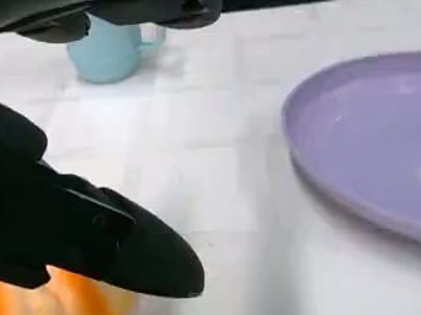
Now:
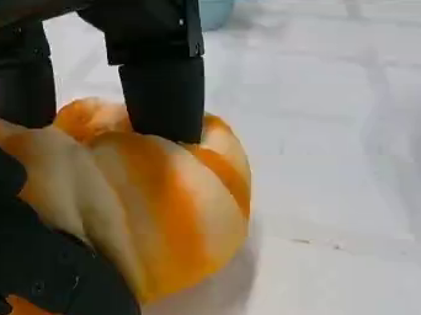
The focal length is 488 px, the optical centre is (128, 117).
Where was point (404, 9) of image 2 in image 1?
[274, 22]
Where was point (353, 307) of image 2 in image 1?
[217, 285]
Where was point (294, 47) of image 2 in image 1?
[188, 82]
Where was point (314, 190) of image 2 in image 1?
[198, 208]
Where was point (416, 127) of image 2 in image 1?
[270, 140]
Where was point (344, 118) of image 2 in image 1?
[221, 144]
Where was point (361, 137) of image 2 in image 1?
[231, 157]
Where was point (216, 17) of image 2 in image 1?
[124, 71]
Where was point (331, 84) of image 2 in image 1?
[214, 113]
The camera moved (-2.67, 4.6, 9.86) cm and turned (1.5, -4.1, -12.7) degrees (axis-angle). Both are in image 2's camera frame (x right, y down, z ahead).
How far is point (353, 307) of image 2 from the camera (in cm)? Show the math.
Match in image 1: (217, 285)
Lens distortion: small
Without the rotation = (217, 285) rotated by (-1.5, 4.1, 12.7) degrees = (213, 321)
Disparity in x = 213 - 353 = -140 px
Pixels from centre = 213 - 128 = 85 px
Depth = (focal length × move right - pixels from centre × move ahead) / disparity = (488 × (-2.67) - 85 × 9.86) / (-140) = (-1302.96 - 838.1) / (-140) = -2141.06 / (-140) = 15.3 cm
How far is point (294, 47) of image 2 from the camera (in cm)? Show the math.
Match in image 1: (188, 82)
Lens distortion: small
Without the rotation = (188, 82) rotated by (-1.5, 4.1, 12.7) degrees = (228, 112)
Disparity in x = 228 - 294 = -66 px
Pixels from centre = 228 - 128 = 100 px
Depth = (focal length × move right - pixels from centre × move ahead) / disparity = (488 × (-2.67) - 100 × 9.86) / (-66) = (-1302.96 - 986) / (-66) = -2288.96 / (-66) = 34.7 cm
